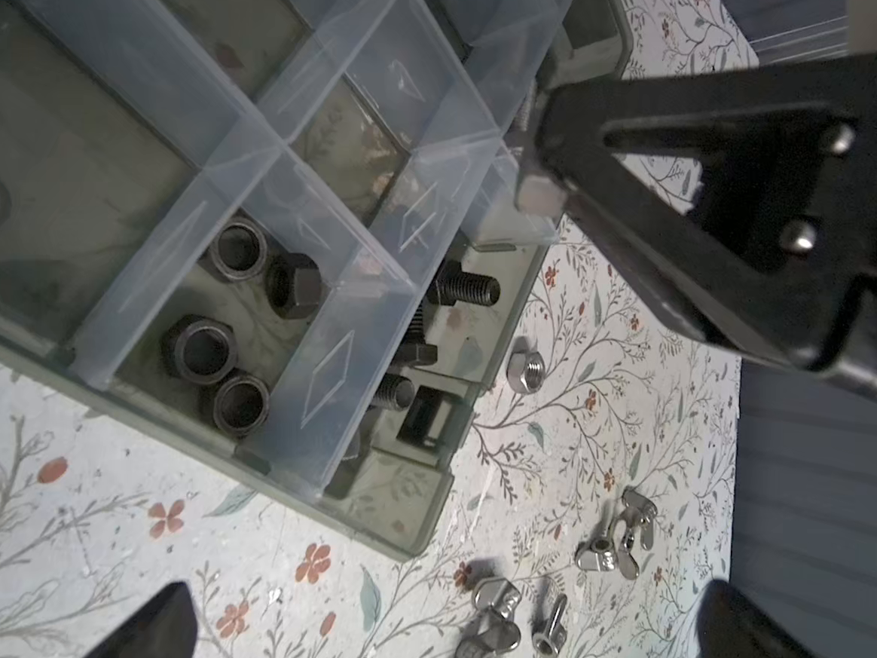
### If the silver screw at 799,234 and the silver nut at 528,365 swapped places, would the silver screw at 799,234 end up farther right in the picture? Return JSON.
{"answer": "no"}

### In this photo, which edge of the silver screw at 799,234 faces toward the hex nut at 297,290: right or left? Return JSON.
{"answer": "left"}

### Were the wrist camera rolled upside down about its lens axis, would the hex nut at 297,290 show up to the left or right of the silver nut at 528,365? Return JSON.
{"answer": "right"}

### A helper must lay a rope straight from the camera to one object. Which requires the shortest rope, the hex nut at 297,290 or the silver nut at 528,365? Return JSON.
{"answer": "the hex nut"}

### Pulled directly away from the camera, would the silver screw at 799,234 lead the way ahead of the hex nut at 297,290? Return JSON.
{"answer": "no"}

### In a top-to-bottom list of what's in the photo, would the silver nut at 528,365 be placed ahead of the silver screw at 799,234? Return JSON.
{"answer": "no"}

